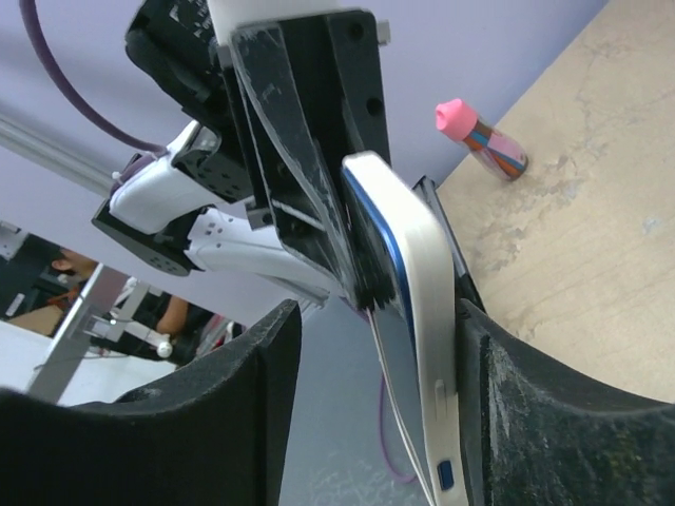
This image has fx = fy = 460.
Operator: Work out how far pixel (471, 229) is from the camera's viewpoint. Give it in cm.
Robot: 59 centimeters
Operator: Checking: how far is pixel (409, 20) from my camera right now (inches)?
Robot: 24 inches
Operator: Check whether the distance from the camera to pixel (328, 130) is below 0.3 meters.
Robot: yes
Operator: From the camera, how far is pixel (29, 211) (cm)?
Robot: 94 centimeters
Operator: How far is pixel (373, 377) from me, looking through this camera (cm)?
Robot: 61 centimeters
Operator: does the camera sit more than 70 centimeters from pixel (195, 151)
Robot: no
